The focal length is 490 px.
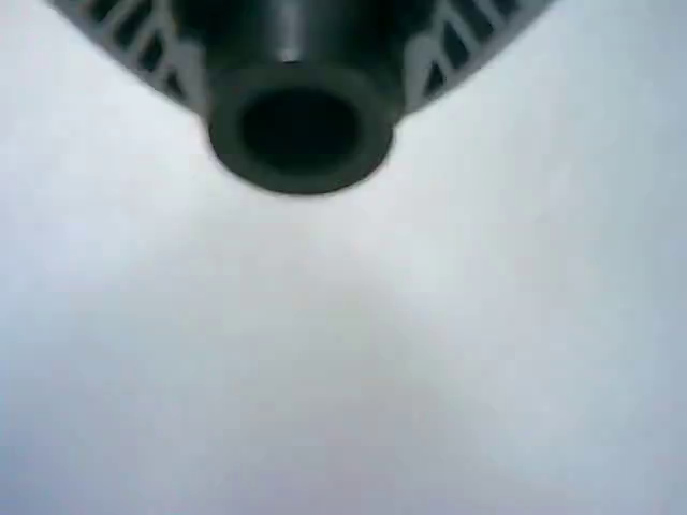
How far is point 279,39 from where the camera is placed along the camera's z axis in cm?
9.0

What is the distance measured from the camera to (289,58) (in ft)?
0.29

